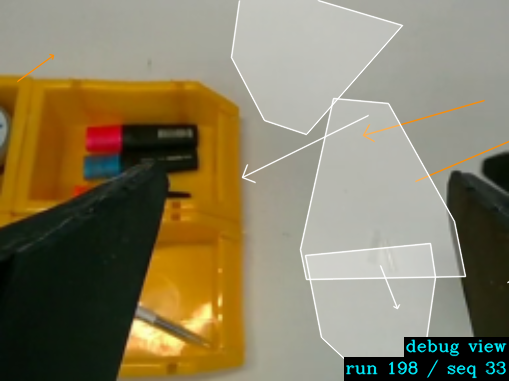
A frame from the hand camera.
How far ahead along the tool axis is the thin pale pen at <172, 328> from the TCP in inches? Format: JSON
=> {"answer_in": 2.6}
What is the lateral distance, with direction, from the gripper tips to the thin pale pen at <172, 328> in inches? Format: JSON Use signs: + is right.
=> {"right_in": -5.0}
